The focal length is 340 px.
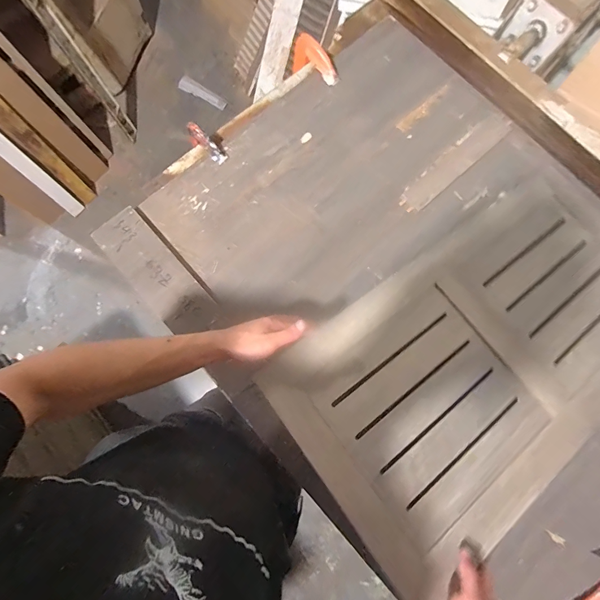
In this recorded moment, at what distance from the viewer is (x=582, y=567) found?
1.912 feet

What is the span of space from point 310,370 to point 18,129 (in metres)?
1.43

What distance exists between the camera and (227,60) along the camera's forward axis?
1.81 metres

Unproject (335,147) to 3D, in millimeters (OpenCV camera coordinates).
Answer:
(78, -331, 733)

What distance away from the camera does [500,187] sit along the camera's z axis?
707mm

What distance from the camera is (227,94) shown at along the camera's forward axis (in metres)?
1.90

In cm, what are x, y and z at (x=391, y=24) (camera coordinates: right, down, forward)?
(20.8, -62.8, 77.0)

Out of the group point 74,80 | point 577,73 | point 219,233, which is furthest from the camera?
point 74,80

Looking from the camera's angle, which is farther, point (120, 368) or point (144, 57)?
point (144, 57)

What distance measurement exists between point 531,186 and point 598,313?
281 mm

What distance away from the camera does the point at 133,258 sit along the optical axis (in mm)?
650

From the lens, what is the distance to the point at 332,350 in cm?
52.7

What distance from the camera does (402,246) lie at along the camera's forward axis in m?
0.69

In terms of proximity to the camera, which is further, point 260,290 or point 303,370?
point 260,290

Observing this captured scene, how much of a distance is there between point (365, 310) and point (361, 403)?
14.7cm

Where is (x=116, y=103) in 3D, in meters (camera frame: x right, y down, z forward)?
(-0.832, -0.890, 1.526)

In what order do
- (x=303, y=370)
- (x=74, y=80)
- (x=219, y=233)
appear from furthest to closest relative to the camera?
(x=74, y=80)
(x=219, y=233)
(x=303, y=370)

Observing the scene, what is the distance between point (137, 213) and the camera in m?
0.66

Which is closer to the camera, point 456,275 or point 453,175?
point 456,275

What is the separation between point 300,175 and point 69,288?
4.084ft

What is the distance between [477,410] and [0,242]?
185.2 cm

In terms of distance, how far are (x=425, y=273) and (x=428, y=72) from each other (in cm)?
50.1

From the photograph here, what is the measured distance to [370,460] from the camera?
0.50 metres
